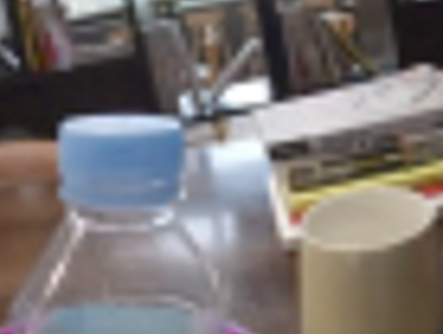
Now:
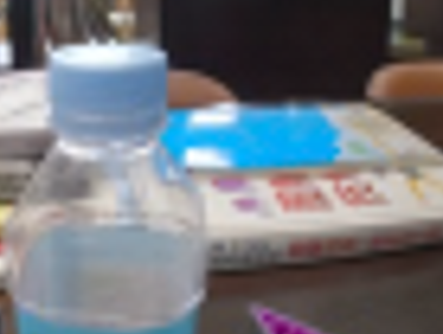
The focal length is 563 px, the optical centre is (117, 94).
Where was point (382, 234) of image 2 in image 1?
out of view
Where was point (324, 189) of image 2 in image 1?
out of view
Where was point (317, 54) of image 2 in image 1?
out of view
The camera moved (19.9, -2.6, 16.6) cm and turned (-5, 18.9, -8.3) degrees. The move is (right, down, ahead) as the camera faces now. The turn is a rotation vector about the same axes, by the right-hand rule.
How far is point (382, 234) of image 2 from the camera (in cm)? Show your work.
Same point in image 1: out of view, so can't triangulate
Depth ≈ 35.0 cm
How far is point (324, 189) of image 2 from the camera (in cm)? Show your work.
Same point in image 1: out of view, so can't triangulate
Depth ≈ 40.2 cm
